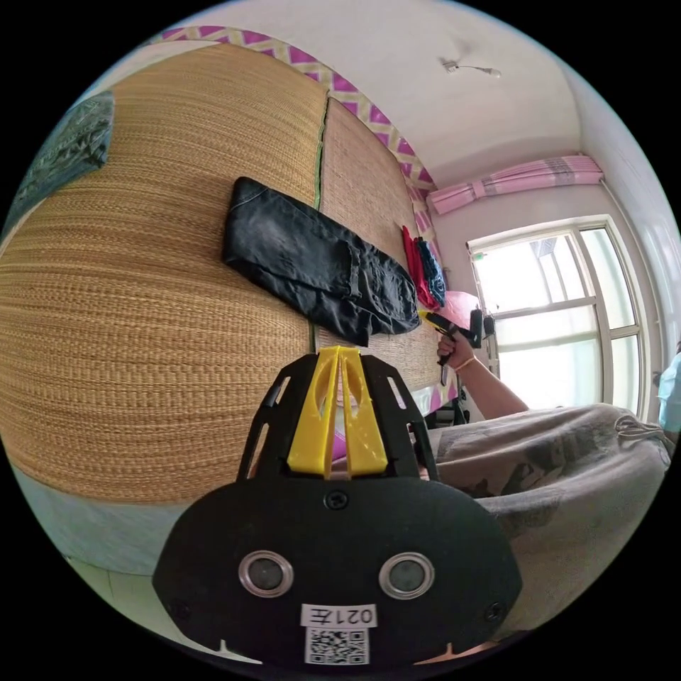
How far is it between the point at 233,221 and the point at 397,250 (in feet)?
2.723

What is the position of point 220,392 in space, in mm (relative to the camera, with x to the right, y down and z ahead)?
(-198, 74, 287)

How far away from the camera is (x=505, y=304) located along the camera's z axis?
1.587m

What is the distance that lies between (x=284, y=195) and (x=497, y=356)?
2.114 metres

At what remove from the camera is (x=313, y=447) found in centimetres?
6.7

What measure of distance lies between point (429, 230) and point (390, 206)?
3.099ft

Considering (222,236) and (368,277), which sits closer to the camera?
(222,236)

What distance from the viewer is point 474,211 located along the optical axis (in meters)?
1.553

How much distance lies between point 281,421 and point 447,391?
4.864ft

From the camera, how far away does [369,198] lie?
2.621 ft

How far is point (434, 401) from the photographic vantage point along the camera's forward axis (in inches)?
42.45

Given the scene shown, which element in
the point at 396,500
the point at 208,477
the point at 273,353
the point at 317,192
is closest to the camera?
the point at 396,500

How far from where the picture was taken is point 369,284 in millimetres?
622

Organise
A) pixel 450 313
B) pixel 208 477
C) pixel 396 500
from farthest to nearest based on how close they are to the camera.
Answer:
pixel 450 313 → pixel 208 477 → pixel 396 500

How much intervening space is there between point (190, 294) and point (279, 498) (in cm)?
34.3

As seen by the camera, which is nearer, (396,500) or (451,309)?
(396,500)

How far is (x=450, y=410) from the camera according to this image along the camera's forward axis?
1.475m

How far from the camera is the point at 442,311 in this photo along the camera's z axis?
122.8 centimetres

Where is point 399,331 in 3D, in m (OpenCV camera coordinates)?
(0.215, -0.058, 0.721)

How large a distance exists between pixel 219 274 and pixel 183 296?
7.8cm

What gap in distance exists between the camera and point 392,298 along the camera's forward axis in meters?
0.707

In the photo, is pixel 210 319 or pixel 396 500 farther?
pixel 210 319

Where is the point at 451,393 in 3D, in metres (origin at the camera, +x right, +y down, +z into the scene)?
(0.848, 0.355, 1.384)
